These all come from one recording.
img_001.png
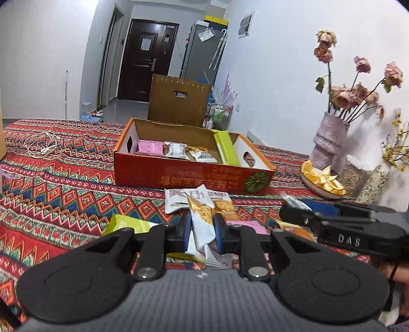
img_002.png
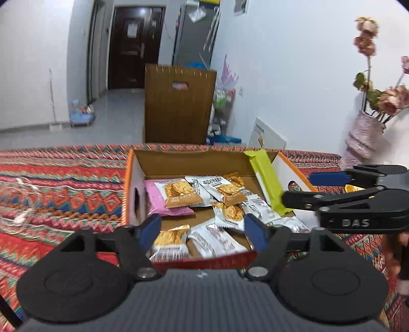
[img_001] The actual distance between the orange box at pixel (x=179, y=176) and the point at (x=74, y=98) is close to 2726 millimetres.
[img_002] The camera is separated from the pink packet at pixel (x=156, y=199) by 310 millimetres.
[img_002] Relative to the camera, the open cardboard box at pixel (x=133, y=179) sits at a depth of 285 millimetres.
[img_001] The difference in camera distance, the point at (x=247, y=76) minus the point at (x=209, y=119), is -368 millimetres.
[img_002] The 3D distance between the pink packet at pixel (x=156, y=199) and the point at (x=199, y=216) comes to 77 millimetres.
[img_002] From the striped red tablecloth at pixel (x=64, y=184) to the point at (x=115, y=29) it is 4515 millimetres.
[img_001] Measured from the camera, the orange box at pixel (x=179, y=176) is 354 millimetres away.
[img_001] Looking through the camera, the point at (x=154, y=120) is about 1182 millimetres away.
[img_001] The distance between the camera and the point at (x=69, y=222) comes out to 231 millimetres.
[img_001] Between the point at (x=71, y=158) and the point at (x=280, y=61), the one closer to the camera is the point at (x=71, y=158).
